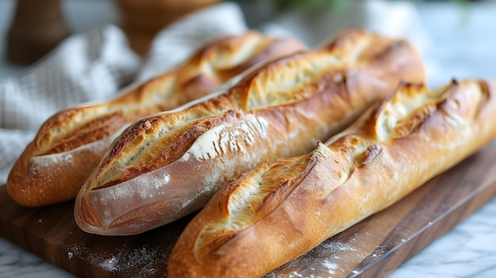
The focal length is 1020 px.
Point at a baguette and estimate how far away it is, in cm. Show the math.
Position in the image: (238, 131)
Edge pixels: (74, 215), (410, 46)
Span in the image = √((410 - 74)² + (215 - 46)²) = 376 px
Real span ≈ 27.0 cm
Distance = focal length · real span / span in the image = 1020 · 27.0 / 376 = 73.2 cm
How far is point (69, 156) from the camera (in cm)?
74.2
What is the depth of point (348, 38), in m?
0.89
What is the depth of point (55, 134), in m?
0.76
